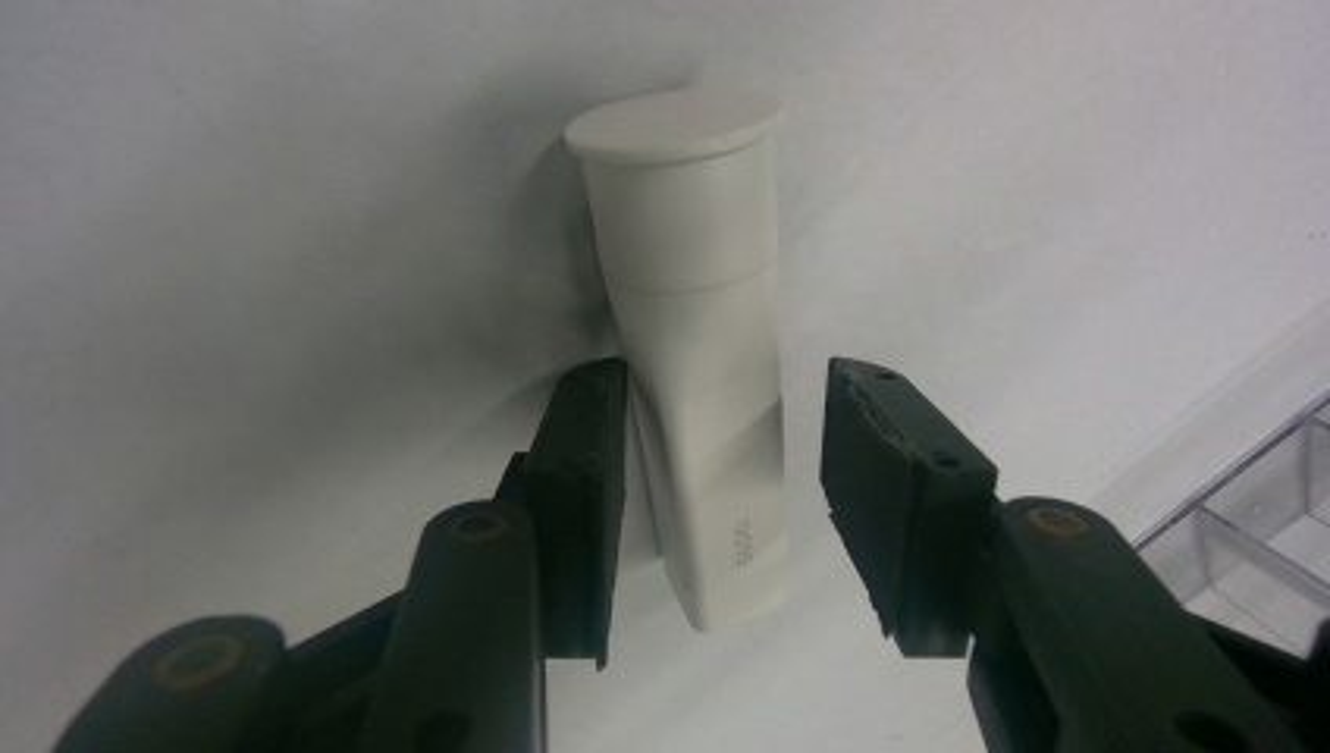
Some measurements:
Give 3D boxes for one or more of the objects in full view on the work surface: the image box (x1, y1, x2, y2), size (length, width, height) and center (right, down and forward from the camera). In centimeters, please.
1. white plastic marker: [565, 88, 787, 631], [9.0, 2.4, 2.1], [0.6, 0.2, 11.2] cm

